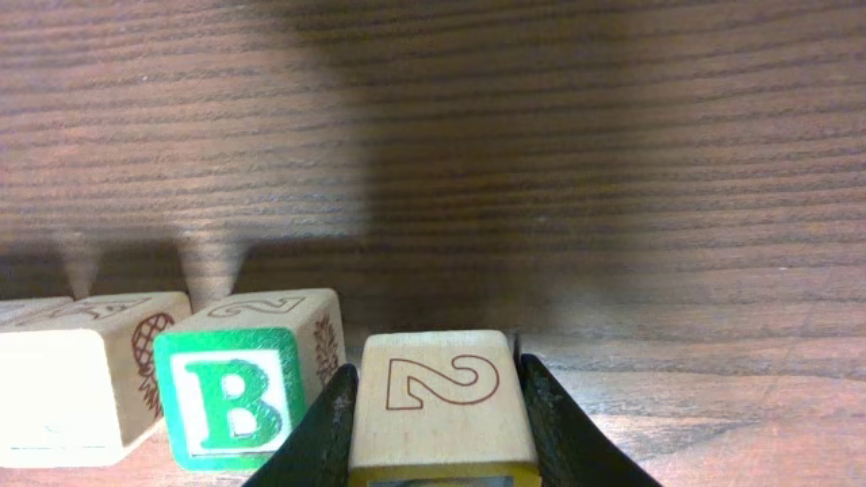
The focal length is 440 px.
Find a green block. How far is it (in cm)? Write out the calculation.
Pixel: (226, 371)
Opposite edges: (162, 403), (303, 396)
Span in the image = sqrt((303 - 162)^2 + (403 - 396)^2) = 141 px
Real span: about 2.9 cm
Distance = focal length * real span / span in the image = 440 * 2.9 / 141 = 9.0 cm
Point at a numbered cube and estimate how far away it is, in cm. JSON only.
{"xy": [79, 405], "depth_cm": 9.0}
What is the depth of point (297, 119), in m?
0.108
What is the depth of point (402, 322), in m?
0.114
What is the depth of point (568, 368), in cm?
11.3
